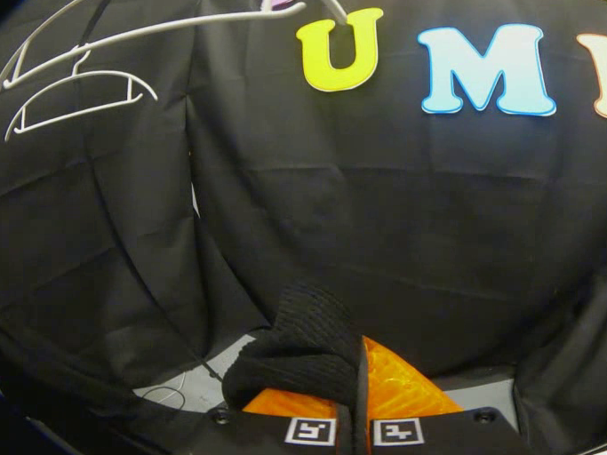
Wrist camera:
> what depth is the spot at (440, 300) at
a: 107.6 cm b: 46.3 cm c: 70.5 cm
c
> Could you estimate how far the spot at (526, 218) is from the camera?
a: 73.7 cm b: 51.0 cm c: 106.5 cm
b
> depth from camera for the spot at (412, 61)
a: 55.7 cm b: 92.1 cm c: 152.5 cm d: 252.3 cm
a
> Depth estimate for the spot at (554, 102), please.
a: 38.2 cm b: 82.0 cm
a
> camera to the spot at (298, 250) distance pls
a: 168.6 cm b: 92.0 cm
b
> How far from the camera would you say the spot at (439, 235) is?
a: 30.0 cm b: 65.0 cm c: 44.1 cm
b
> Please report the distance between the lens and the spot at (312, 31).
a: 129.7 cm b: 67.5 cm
b
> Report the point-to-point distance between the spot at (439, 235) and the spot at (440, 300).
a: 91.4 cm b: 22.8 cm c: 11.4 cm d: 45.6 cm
b
